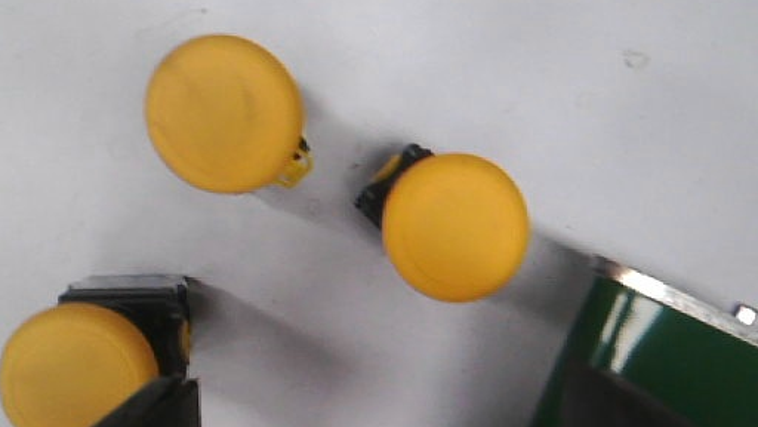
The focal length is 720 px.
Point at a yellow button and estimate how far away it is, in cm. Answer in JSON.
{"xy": [77, 358], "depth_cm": 18.0}
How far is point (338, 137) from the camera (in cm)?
25.5
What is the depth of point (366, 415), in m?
0.268
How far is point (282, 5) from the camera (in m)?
0.248
